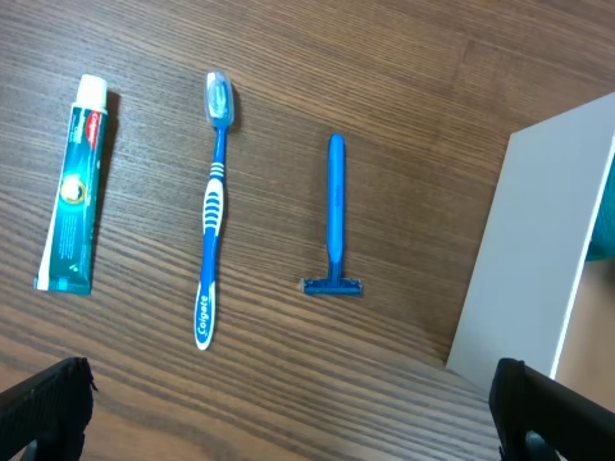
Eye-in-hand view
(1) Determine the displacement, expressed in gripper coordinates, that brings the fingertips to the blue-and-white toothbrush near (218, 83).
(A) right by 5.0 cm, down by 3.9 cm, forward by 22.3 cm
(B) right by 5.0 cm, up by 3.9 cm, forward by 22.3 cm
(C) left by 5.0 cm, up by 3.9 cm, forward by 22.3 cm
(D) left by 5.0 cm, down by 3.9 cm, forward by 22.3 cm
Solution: (C)
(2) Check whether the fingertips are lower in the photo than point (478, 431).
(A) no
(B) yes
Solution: (A)
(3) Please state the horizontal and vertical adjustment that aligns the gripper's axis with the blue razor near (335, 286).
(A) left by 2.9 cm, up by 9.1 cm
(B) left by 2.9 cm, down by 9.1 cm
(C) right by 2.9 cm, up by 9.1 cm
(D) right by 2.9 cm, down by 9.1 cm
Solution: (D)
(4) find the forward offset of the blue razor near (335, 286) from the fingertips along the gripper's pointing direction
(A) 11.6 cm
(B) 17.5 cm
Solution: (B)
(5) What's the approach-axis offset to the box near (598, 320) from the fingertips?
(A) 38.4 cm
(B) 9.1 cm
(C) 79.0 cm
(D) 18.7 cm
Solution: (D)
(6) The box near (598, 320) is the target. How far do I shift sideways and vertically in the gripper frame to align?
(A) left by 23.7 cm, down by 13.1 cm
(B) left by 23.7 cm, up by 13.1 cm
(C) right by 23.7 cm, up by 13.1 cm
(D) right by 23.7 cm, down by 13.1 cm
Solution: (D)
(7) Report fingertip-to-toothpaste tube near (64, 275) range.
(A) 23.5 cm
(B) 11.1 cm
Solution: (A)
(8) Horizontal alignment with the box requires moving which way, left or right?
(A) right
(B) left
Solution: (A)
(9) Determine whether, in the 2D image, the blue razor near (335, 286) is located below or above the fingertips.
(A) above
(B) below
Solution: (A)
